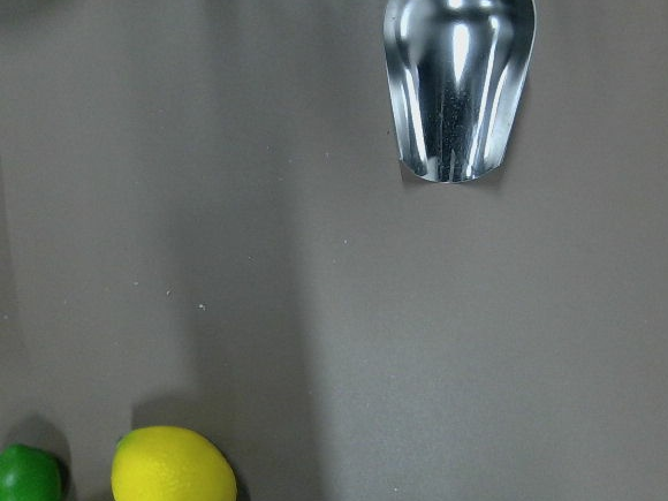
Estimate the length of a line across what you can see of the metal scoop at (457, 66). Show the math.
Real size: about 9.2 cm
Endpoints: (387, 66), (526, 66)
Apparent size = 526 - 387 = 139 px
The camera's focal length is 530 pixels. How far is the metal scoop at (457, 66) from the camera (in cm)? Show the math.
Distance from the camera = focal length * real size / apparent size = 530 * 9.2 / 139 = 35.1 cm
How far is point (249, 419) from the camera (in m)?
0.39
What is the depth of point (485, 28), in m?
0.35
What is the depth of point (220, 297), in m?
0.39
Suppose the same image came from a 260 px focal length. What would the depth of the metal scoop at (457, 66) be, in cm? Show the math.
Distance from the camera = focal length * real size / apparent size = 260 * 9.2 / 139 = 17.2 cm
